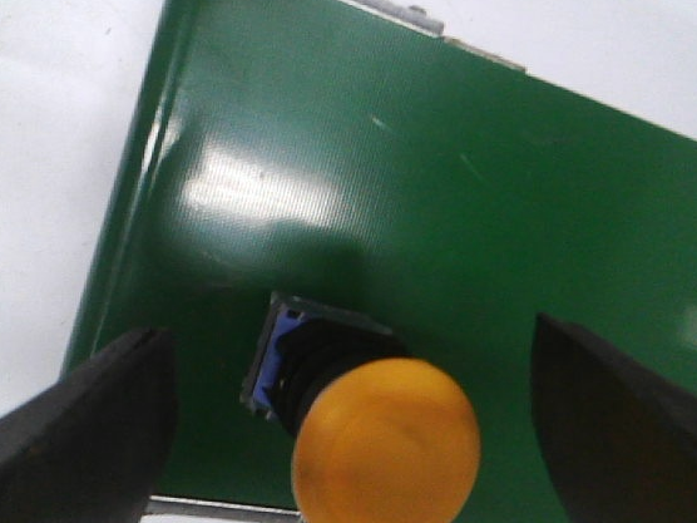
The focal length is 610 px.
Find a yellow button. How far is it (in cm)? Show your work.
Pixel: (386, 452)
Opposite edges: (293, 455), (479, 455)
Size in the image = 479 − 293 = 186 px
True size ≈ 3.6 cm
Depth = focal length × true size ÷ size in the image = 610 × 3.6 ÷ 186 = 11.8 cm
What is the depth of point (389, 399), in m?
0.112
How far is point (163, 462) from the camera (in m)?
0.108
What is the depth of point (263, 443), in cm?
18.7
